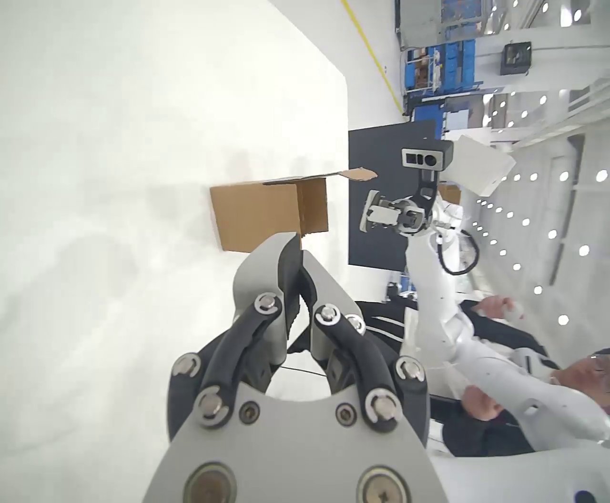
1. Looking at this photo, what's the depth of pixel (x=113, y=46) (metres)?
0.172
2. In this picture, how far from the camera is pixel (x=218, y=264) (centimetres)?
29.7
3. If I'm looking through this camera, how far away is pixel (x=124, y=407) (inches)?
8.0
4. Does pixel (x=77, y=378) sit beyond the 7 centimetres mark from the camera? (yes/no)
yes
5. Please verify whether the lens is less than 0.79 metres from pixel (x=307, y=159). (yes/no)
yes
